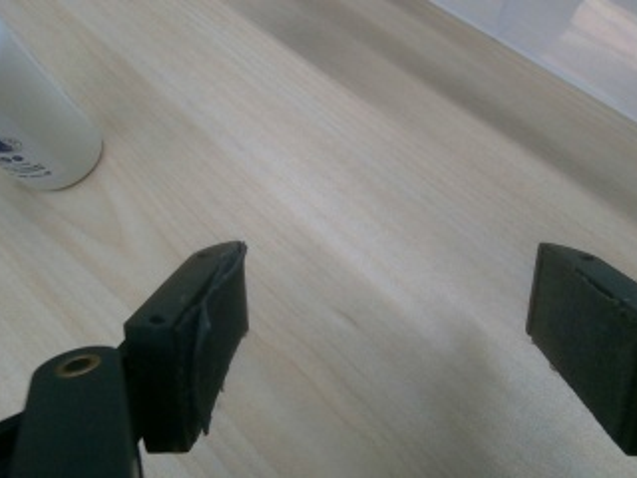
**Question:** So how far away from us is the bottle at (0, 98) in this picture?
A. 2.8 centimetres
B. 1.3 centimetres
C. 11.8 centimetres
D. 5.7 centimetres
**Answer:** C. 11.8 centimetres

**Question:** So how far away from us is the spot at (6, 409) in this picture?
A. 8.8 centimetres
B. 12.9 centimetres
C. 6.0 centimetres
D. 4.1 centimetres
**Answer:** B. 12.9 centimetres

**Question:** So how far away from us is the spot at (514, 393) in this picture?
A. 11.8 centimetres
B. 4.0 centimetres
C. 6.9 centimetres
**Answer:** A. 11.8 centimetres

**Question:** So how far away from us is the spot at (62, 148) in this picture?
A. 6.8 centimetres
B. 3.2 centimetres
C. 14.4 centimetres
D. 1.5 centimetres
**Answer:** C. 14.4 centimetres

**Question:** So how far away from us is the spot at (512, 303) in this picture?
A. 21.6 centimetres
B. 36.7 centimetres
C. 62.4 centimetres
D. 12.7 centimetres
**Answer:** D. 12.7 centimetres

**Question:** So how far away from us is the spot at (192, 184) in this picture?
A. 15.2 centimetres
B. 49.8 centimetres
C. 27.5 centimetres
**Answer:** A. 15.2 centimetres

